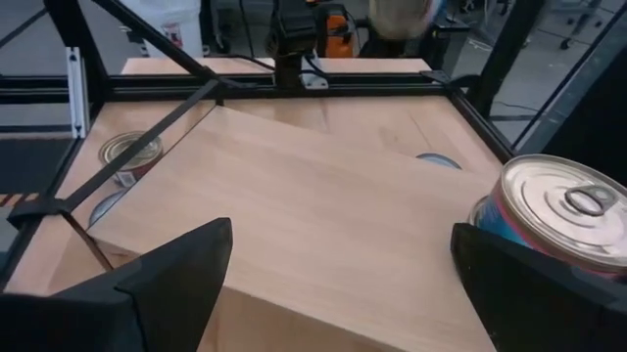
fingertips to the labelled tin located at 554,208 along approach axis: 2.9 inches
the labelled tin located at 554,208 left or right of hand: right
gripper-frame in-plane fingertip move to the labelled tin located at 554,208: right by 5.2 inches, then down by 1.1 inches
